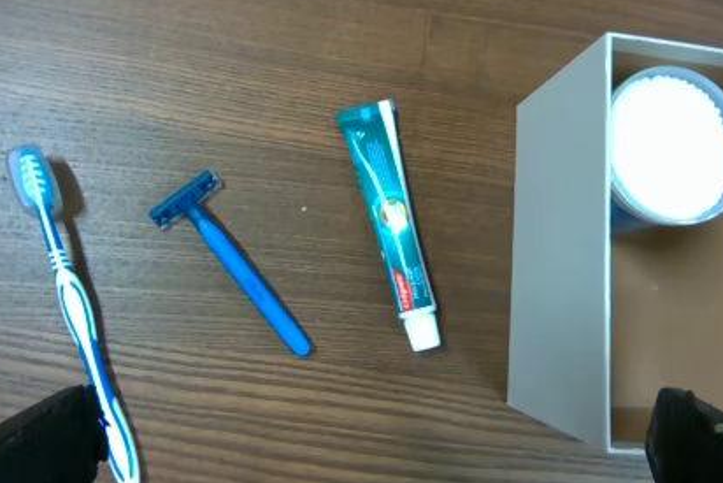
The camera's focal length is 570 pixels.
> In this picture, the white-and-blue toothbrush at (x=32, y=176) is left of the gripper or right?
left
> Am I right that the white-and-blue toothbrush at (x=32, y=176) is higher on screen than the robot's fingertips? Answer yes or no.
yes
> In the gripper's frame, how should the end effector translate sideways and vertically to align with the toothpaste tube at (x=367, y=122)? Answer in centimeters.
left: 0.6, down: 2.6
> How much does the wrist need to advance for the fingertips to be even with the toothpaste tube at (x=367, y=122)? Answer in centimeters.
25.2
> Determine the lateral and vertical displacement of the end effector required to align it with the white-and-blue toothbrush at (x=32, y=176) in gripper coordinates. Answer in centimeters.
left: 17.4, down: 3.6
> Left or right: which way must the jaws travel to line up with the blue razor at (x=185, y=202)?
left
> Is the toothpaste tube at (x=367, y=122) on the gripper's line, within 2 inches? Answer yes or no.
yes
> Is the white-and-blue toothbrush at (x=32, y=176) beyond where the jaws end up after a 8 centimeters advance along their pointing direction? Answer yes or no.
yes
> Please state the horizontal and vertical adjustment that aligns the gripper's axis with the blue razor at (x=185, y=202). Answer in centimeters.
left: 10.3, down: 5.7
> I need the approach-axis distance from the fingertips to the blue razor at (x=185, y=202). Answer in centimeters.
20.7
